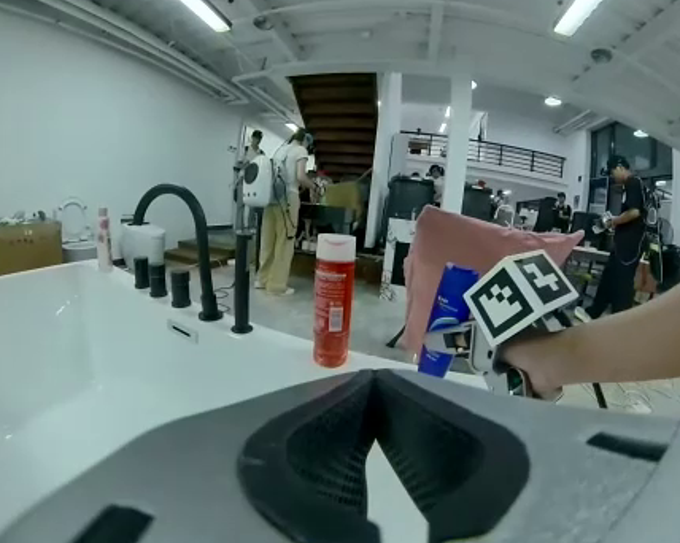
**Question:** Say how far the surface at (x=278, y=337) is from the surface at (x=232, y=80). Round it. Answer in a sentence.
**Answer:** The surface at (x=278, y=337) and the surface at (x=232, y=80) sit about 13 ft from each other.

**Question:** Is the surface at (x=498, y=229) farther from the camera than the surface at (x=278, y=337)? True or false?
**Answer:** True

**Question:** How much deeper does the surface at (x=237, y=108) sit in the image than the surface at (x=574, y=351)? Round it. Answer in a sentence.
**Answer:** Behind the surface at (x=574, y=351), at a greater camera distance, sits the surface at (x=237, y=108), by 12 ft.

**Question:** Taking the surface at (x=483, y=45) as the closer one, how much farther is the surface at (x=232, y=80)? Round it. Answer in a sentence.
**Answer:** In this image, the surface at (x=232, y=80) is behind the surface at (x=483, y=45) by roughly 3 ft.

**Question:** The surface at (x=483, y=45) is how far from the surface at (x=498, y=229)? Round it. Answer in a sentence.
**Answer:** The surface at (x=498, y=229) and the surface at (x=483, y=45) are 9 ft apart.

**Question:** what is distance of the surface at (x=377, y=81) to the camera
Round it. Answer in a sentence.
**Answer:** From the viewpoint of this photo, the surface at (x=377, y=81) is 9 ft away.

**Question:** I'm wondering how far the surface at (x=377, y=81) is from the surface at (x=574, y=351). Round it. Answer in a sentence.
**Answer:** The straight-line distance between the surface at (x=574, y=351) and the surface at (x=377, y=81) is 13 ft.

